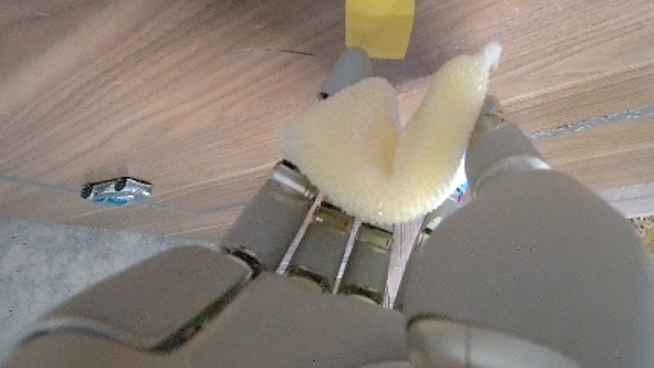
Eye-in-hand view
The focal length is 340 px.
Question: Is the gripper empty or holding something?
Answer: The gripper is holding a soft, pale yellow object.

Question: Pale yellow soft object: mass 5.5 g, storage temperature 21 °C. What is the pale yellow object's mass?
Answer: 5.5 g

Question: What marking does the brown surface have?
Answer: Wood grain

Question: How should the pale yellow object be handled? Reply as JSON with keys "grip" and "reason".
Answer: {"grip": "gentle", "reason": "it looks soft and easily squashed"}

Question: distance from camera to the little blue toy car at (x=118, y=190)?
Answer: about 41.2 centimeters

